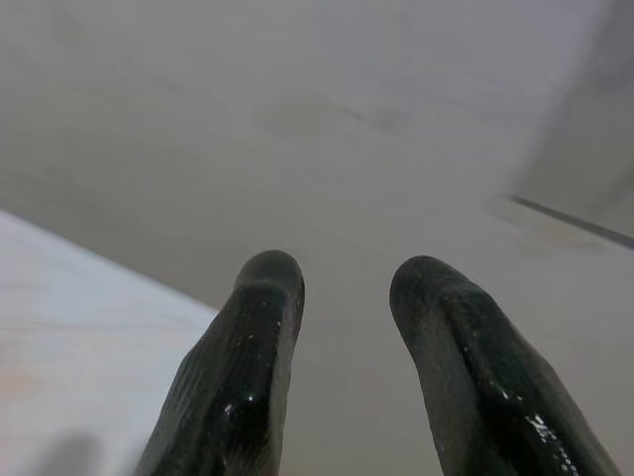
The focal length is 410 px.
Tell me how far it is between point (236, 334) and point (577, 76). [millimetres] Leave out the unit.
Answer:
430
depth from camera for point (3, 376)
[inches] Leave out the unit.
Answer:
9.3
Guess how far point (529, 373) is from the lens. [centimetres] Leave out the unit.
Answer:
6.1
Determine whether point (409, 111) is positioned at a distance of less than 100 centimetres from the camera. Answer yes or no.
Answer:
yes
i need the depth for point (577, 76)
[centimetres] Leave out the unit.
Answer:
37.2
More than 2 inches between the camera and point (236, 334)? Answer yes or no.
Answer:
yes
